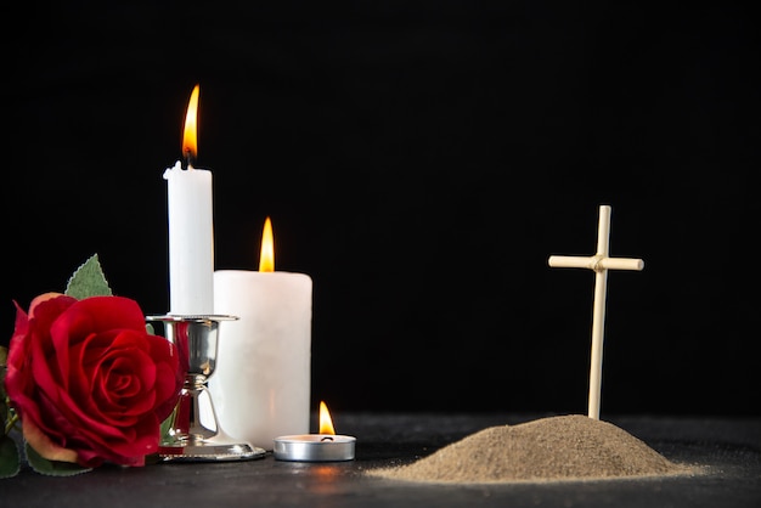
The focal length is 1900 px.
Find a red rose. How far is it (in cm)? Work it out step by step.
Location: (90, 379)
Endpoints: (17, 305), (152, 452)
Apparent size = √((152 − 17)² + (452 − 305)²) = 200 px
True size ≈ 8.8 cm
Distance = focal length × true size / apparent size = 1900 × 8.8 / 200 = 83.6 cm
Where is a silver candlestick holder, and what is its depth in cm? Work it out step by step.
Location: (196, 395)
Endpoints: (187, 316), (206, 461)
Apparent size = √((206 − 187)² + (461 − 316)²) = 146 px
True size ≈ 6.8 cm
Distance = focal length × true size / apparent size = 1900 × 6.8 / 146 = 88.5 cm
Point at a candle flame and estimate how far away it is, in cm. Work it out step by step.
Location: (191, 128)
Endpoints: (189, 165), (196, 85)
Apparent size = √((196 − 189)² + (165 − 85)²) = 80 px
True size ≈ 3.9 cm
Distance = focal length × true size / apparent size = 1900 × 3.9 / 80 = 92.6 cm
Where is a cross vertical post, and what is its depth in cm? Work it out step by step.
Location: (601, 298)
Endpoints: (593, 417), (601, 205)
Apparent size = √((601 − 593)² + (417 − 205)²) = 212 px
True size ≈ 10.7 cm
Distance = focal length × true size / apparent size = 1900 × 10.7 / 212 = 95.9 cm
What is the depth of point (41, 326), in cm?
83.6
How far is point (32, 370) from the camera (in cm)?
82.7
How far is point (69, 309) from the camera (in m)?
0.84
